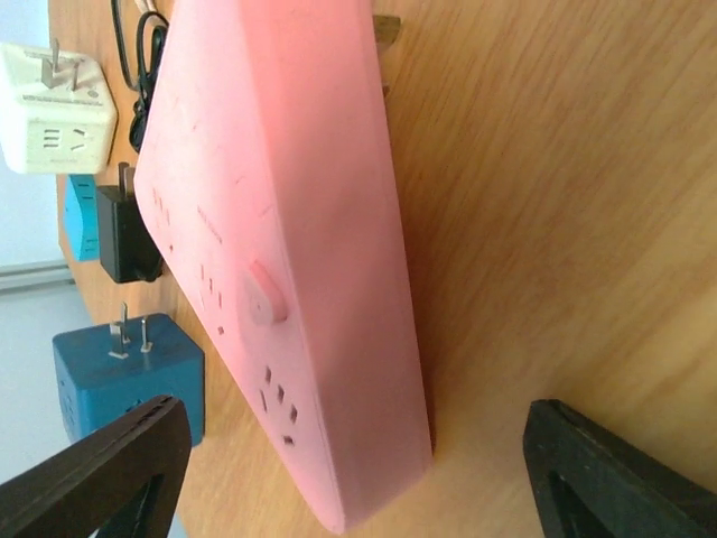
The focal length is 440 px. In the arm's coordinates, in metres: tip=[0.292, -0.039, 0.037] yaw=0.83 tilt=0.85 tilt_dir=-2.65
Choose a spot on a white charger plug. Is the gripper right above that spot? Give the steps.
White charger plug: at (58, 112)
Going straight down, the gripper lands at: (391, 404)
Offset right in the image ≈ -0.250 m
Offset up in the image ≈ 0.088 m
Image right, in the arm's axes = (cos(yaw), sin(yaw)) = (cos(0.83), sin(0.83)) = (0.675, 0.738)
Image up, in the arm's axes = (-sin(yaw), cos(yaw)) = (-0.738, 0.675)
Move = offset right · image right + offset up · image up = -0.250 · (0.675, 0.738) + 0.088 · (-0.738, 0.675) = (-0.234, -0.125) m
New position = tip + move = (0.292, -0.039) + (-0.234, -0.125) = (0.058, -0.164) m
Length of the move = √((-0.234)² + (-0.125)²) = 0.265 m
Lined up (within 0.02 m)? 0.265 ≥ 0.02, so no
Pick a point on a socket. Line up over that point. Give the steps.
Socket: at (285, 254)
Going straight down, the gripper lands at: (391, 404)
Offset right in the image ≈ -0.008 m
Offset up in the image ≈ 0.037 m
Image right, in the arm's axes = (cos(yaw), sin(yaw)) = (cos(0.83), sin(0.83)) = (0.675, 0.738)
Image up, in the arm's axes = (-sin(yaw), cos(yaw)) = (-0.738, 0.675)
Move = offset right · image right + offset up · image up = -0.008 · (0.675, 0.738) + 0.037 · (-0.738, 0.675) = (-0.033, 0.019) m
New position = tip + move = (0.292, -0.039) + (-0.033, 0.019) = (0.259, -0.020) m
Length of the move = √((-0.033)² + 0.019²) = 0.038 m
Lined up before the move (within 0.02 m)? 0.038 ≥ 0.02, so no
